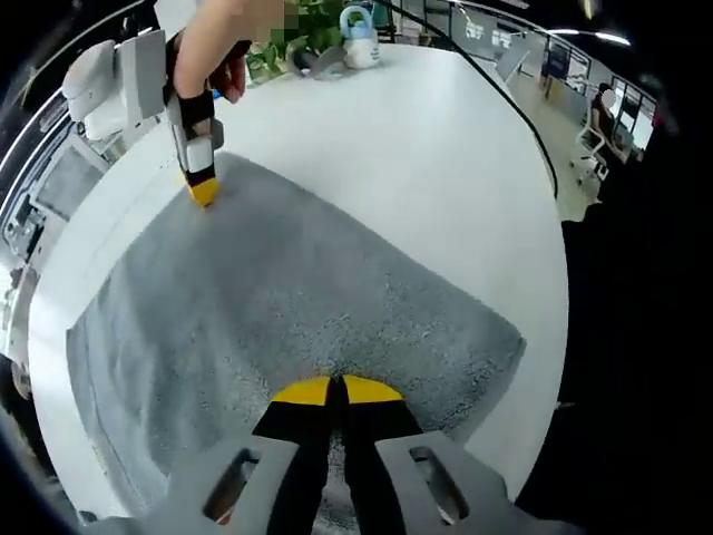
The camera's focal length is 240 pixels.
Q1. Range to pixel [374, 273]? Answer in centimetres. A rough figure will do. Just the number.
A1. 15

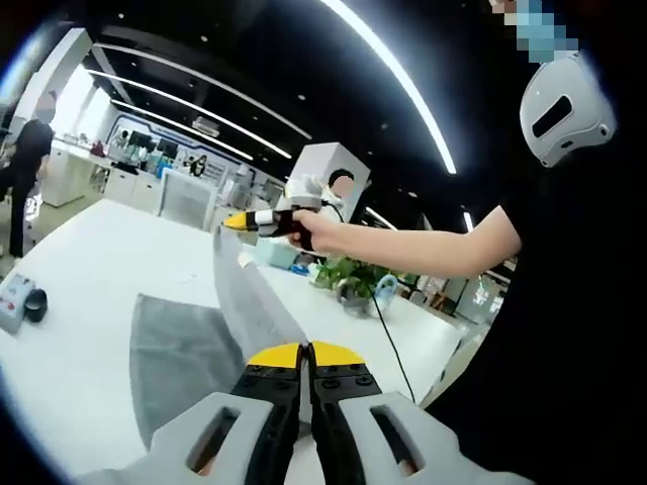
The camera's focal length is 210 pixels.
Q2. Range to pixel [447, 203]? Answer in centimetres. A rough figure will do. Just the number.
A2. 391

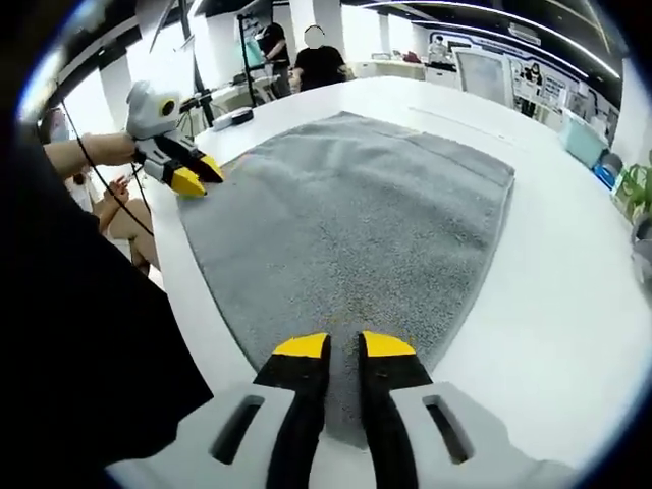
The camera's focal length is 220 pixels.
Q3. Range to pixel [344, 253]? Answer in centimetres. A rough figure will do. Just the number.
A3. 17

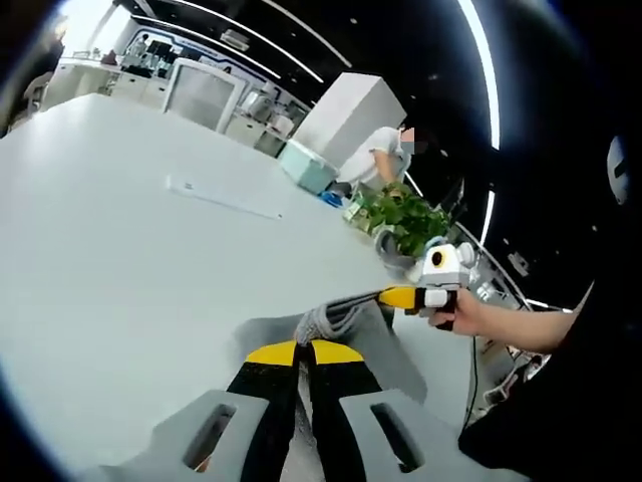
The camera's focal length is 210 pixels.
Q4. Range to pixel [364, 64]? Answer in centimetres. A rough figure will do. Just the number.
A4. 261

